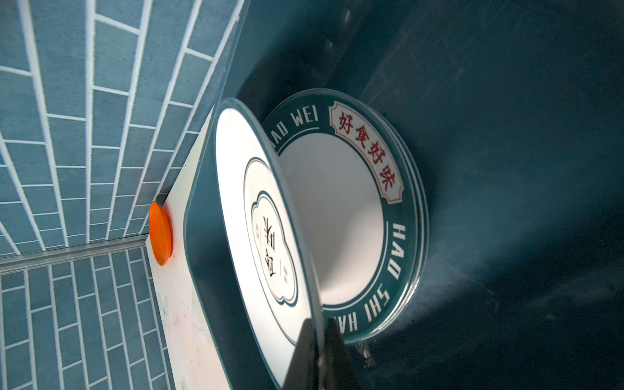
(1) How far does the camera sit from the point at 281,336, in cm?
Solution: It's 16 cm away.
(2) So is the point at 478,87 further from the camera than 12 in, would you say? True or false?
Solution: False.
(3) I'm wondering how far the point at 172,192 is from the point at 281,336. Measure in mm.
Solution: Just about 477 mm.
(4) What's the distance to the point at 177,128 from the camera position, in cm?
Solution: Estimated at 40 cm.
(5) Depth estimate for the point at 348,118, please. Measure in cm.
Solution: The point at 348,118 sits about 14 cm away.
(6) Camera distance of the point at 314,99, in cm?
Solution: Looks like 16 cm.
